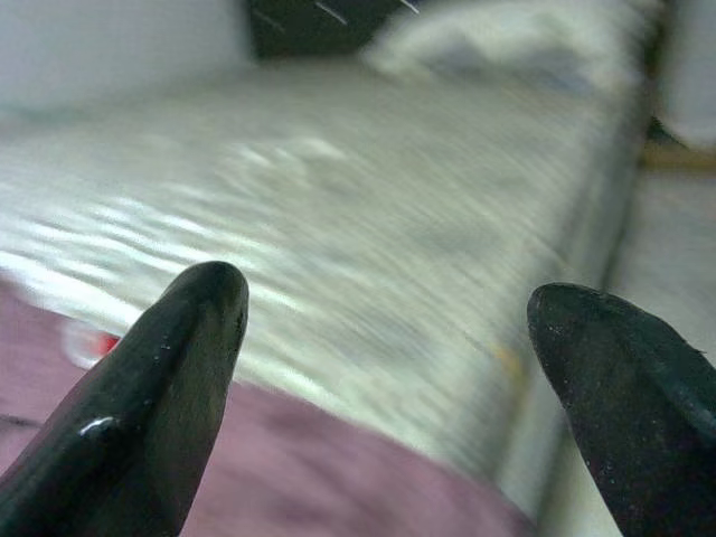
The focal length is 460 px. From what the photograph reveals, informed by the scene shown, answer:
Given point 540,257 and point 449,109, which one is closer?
point 540,257

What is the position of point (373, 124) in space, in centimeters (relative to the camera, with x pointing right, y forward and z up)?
(2.6, 81.9, 25.5)

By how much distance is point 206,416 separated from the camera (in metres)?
0.079

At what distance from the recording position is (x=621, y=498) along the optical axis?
2.84 inches

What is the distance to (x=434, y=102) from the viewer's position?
88.3 cm

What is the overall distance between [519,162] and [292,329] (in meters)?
0.388

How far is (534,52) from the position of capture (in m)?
1.026

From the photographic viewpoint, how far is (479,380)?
290mm

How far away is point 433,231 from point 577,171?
0.722 ft

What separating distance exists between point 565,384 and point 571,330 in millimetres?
11

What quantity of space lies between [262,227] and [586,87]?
684mm

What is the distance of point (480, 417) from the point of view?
0.272 metres

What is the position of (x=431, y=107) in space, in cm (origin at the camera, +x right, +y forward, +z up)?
(13.7, 85.8, 29.9)

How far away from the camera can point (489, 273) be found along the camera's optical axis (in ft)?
1.266

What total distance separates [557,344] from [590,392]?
14 millimetres

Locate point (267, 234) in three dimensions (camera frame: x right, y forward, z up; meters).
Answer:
(-0.101, 0.503, 0.035)

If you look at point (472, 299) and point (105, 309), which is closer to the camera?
point (472, 299)

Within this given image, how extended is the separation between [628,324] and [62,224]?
2.286 ft

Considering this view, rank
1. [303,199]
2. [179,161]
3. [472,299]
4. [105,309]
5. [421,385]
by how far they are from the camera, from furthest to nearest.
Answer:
1. [179,161]
2. [303,199]
3. [105,309]
4. [472,299]
5. [421,385]

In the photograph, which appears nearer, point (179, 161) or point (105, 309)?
point (105, 309)

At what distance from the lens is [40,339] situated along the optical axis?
336 millimetres

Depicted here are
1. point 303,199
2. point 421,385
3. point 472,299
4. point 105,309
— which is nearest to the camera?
point 421,385

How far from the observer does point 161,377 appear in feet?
0.203
